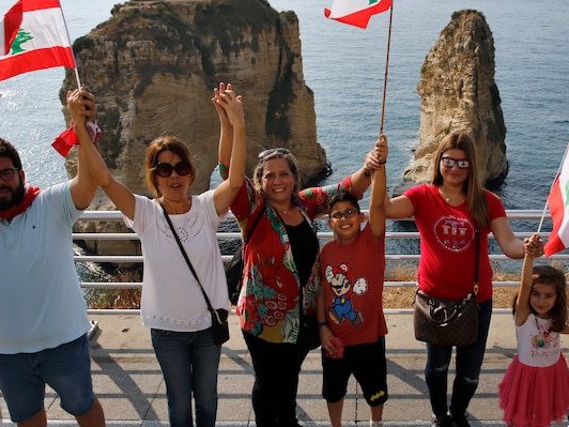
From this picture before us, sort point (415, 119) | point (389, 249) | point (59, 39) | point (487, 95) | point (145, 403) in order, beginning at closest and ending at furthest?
point (59, 39) → point (145, 403) → point (389, 249) → point (487, 95) → point (415, 119)

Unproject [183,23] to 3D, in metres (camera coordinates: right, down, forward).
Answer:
(-6.34, -12.09, 41.09)

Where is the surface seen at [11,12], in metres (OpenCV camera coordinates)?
(-1.59, -1.18, 3.90)

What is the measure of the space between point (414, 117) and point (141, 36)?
39.2m

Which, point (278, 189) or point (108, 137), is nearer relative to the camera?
point (278, 189)

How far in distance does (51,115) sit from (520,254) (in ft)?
252

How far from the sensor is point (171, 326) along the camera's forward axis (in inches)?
142

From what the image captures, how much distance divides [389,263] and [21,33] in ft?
53.0

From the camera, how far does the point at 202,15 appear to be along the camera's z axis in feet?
139

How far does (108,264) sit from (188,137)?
9.90m

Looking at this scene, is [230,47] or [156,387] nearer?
[156,387]

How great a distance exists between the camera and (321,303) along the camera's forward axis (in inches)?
150

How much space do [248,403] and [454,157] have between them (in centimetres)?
248

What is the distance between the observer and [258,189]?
12.1 feet

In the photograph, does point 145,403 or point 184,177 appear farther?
point 145,403

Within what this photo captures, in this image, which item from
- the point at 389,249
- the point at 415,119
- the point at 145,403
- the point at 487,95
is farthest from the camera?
the point at 415,119

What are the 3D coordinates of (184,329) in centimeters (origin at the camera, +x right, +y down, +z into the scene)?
(-57, 67, 360)

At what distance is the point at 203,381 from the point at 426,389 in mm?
1940

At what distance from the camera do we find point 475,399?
15.1ft

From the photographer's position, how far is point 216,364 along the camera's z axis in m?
3.82

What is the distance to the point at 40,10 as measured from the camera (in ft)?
13.0

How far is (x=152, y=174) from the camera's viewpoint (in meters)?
3.57

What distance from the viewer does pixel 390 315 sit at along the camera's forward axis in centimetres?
606
